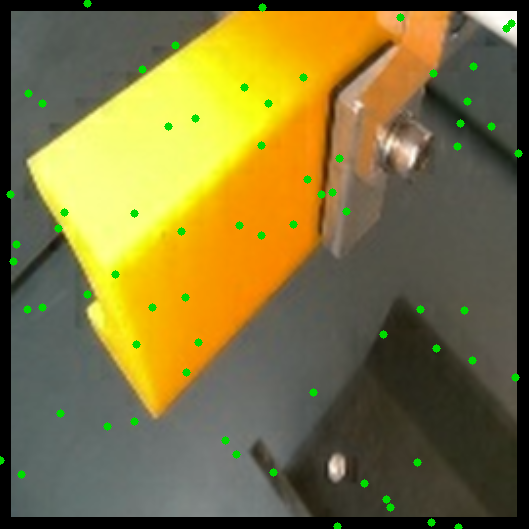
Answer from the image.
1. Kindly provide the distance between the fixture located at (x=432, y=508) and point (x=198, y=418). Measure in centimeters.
around 14 centimeters
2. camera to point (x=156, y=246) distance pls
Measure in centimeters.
around 10 centimeters
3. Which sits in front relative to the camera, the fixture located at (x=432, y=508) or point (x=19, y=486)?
the fixture located at (x=432, y=508)
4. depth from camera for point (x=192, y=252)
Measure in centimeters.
around 11 centimeters
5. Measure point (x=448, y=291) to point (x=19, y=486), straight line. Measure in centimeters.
around 29 centimeters
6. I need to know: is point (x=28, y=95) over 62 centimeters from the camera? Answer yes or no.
no
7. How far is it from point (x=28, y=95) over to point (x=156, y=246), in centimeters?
around 30 centimeters
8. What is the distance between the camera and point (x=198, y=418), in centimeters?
around 32 centimeters
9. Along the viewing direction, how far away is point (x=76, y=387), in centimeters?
around 34 centimeters
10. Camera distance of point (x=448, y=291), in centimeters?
around 32 centimeters
